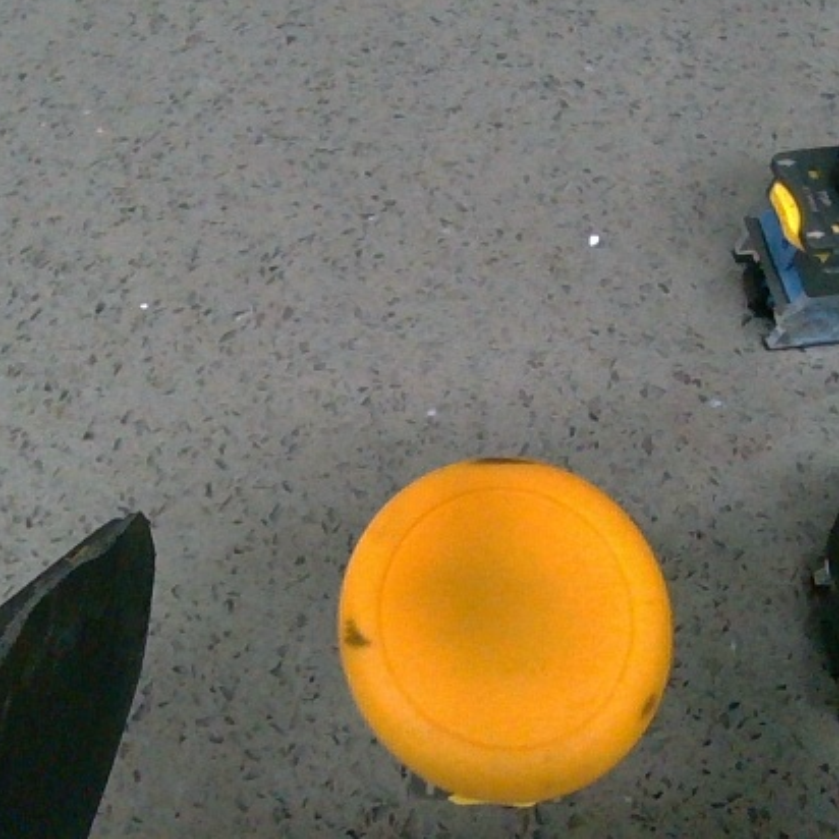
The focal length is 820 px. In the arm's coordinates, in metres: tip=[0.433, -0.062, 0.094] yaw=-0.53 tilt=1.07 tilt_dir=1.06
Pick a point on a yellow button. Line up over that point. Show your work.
Yellow button: at (504, 630)
Spot straight below the gripper: (484, 509)
Gap right in the image ≈ 0.002 m
Gap up in the image ≈ -0.016 m
Image right, in the arm's axes = (cos(yaw), sin(yaw)) = (cos(-0.53), sin(-0.53)) = (0.863, -0.506)
Image up, in the arm's axes = (-sin(yaw), cos(yaw)) = (0.506, 0.863)
Move = gap right · image right + gap up · image up = 0.002 · (0.863, -0.506) + (-0.016) · (0.506, 0.863) = (-0.006, -0.015) m
New position = tip + move = (0.433, -0.062) + (-0.006, -0.015) = (0.427, -0.077) m
Length of the move = √((-0.006)² + (-0.015)²) = 0.016 m
Lined up before moving (within 0.02 m)? 0.016 < 0.02, so yes
